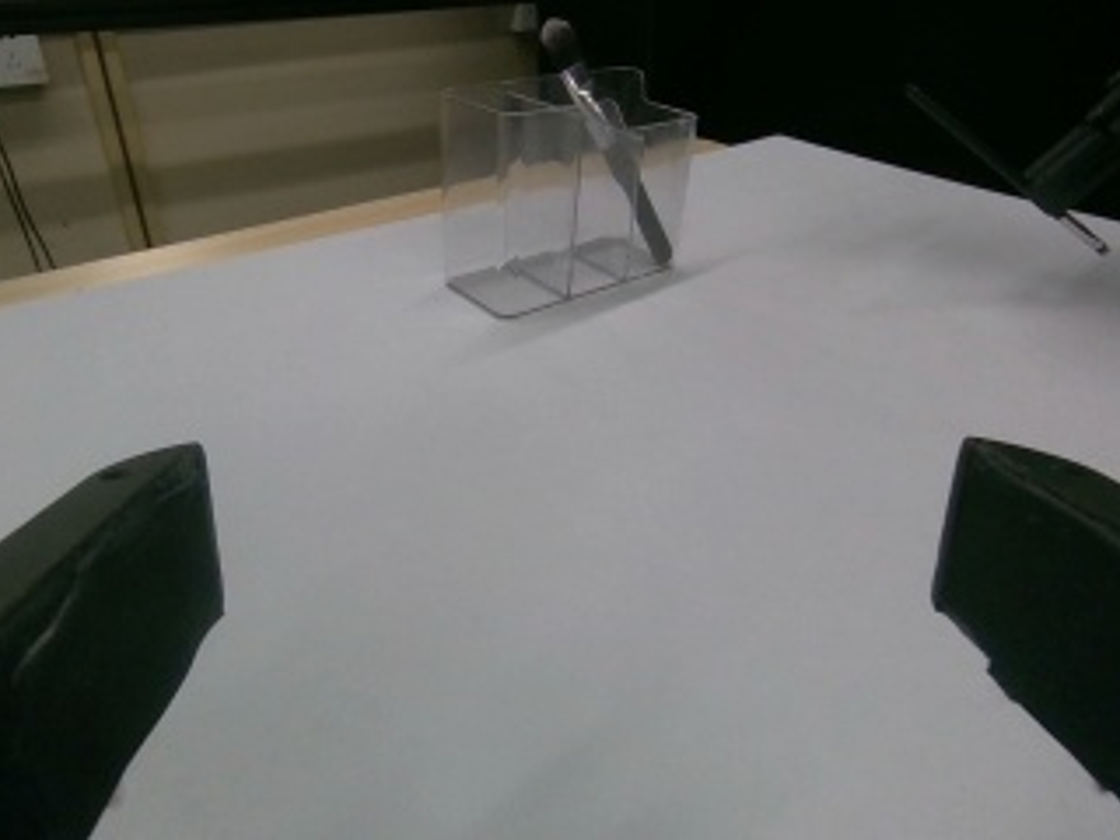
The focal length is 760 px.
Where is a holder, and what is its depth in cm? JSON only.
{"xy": [565, 183], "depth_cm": 36.0}
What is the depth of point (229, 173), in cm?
147.1
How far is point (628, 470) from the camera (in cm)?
28.5
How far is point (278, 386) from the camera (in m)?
0.327
